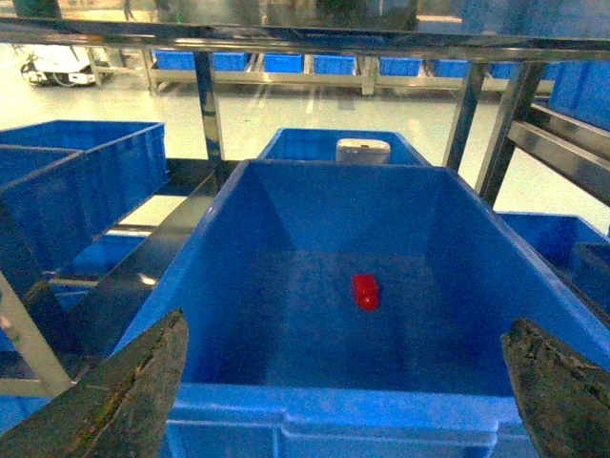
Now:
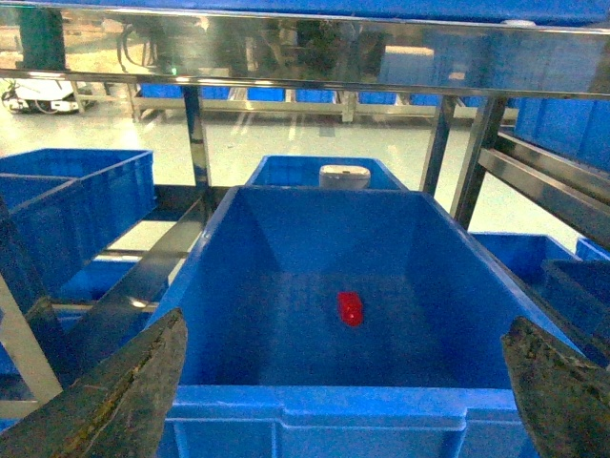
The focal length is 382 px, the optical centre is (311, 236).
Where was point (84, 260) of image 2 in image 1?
[93, 235]
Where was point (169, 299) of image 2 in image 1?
[168, 279]
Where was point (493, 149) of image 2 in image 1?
[525, 122]
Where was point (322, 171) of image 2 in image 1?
[340, 145]
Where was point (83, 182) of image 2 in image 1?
[89, 155]
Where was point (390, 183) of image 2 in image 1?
[411, 158]
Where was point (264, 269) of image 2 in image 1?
[276, 248]
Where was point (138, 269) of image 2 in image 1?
[146, 245]
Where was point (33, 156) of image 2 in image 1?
[45, 127]
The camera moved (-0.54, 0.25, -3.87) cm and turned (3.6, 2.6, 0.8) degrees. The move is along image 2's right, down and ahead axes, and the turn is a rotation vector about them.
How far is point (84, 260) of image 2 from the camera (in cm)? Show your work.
In image 1: (93, 235)
Lens distortion: small
Corrected for the turn = (93, 235) rotated by (-3.6, -2.6, -0.8) degrees = (69, 263)
Disparity in x = 69 - 84 = -15 px
Pixels from centre = 69 - 311 = -242 px
Depth = (focal length * move right - pixels from centre * move ahead) / disparity = (382 * (-0.54) - (-242) * (-3.87)) / (-15) = (-206.28 - 936.54) / (-15) = -1142.82 / (-15) = 76.2 cm
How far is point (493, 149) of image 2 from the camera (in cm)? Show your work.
In image 1: (525, 122)
Lens distortion: small
Corrected for the turn = (525, 122) rotated by (-3.6, -2.6, -0.8) degrees = (498, 147)
Disparity in x = 498 - 493 = 5 px, too small to triangulate
Depth ~ 98.1 cm
